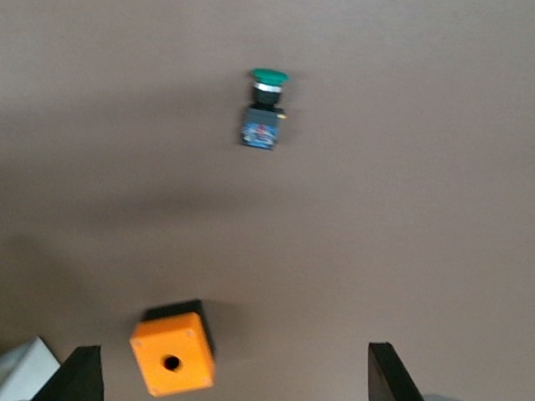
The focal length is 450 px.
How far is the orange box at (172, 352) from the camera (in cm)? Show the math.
Physical span ≈ 8.9 cm
Edges: (166, 316), (180, 392)
Apparent span = √((180 − 166)² + (392 − 316)²) = 77 px
Depth = focal length × physical span / apparent span = 450 × 8.9 / 77 = 52.0 cm
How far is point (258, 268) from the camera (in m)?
0.542
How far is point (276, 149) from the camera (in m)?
0.499
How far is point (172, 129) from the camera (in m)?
0.492
